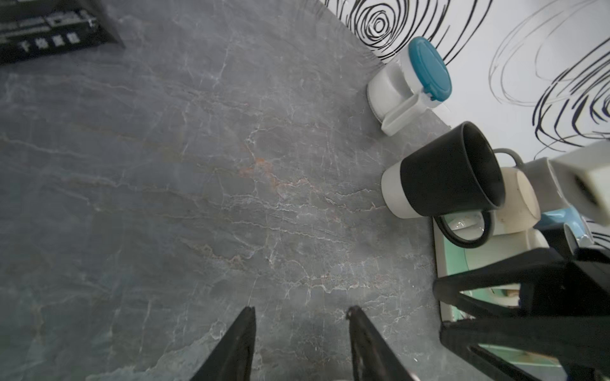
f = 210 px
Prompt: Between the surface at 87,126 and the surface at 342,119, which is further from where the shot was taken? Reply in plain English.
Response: The surface at 342,119 is the more distant one.

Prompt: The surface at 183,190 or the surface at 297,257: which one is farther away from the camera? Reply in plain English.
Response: I think the surface at 297,257.

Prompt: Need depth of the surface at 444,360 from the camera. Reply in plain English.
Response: Roughly 0.261m.

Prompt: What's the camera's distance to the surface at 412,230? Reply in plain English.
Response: Its depth is about 0.296m.

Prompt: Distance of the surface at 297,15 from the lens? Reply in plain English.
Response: Maybe 0.286m.

